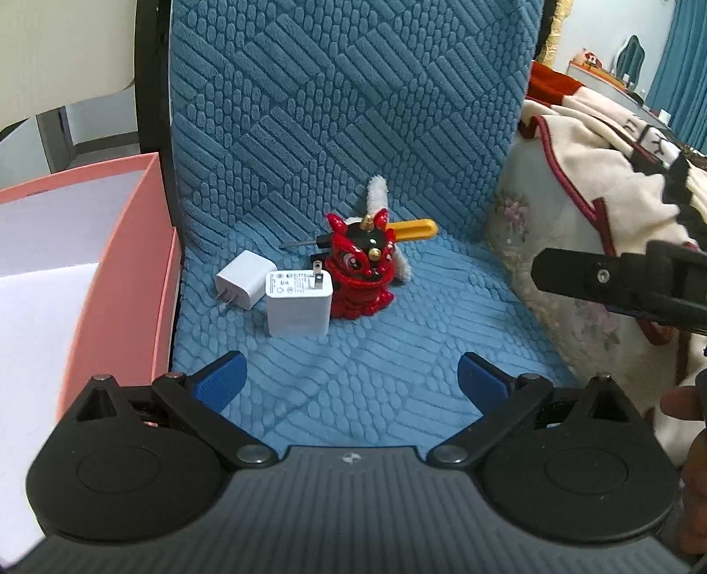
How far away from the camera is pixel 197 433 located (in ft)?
0.209

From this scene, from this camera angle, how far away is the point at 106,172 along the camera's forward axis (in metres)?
0.244

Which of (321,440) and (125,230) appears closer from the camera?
(125,230)

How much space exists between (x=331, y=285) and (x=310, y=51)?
210mm

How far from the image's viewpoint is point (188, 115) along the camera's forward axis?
0.244m

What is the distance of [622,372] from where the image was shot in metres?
0.223

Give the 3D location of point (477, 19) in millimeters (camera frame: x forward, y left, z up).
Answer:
(237, -128, 271)

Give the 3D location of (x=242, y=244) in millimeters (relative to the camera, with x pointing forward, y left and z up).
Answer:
(330, 116, 44)

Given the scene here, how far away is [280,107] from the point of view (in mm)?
270

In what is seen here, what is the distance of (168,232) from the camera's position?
28.6 centimetres

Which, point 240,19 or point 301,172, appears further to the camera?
point 301,172

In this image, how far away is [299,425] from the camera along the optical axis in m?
0.234

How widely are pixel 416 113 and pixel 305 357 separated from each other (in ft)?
0.858

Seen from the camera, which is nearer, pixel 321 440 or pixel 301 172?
pixel 321 440

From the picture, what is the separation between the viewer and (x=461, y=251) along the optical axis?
40.7cm

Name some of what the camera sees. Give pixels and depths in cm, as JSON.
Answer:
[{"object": "red lion-dance figurine", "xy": [361, 275], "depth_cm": 27.0}, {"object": "blue quilted chair seat", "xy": [363, 354], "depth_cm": 28.6}, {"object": "yellow-handled screwdriver", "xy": [411, 230], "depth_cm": 28.8}, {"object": "open pink box", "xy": [128, 275], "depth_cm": 17.9}]

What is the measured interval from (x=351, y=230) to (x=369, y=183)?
0.106 m

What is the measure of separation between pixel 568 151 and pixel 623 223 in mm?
122
